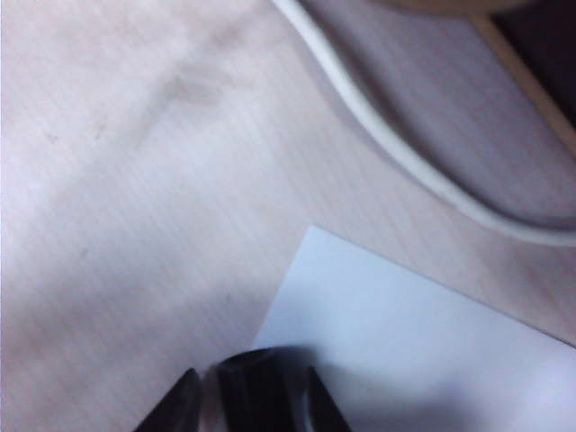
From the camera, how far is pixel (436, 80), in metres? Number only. 0.108
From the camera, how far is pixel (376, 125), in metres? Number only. 0.101
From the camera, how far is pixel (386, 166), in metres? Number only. 0.107
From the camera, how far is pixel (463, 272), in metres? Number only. 0.106
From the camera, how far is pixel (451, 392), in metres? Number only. 0.104
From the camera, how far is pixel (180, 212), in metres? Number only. 0.106
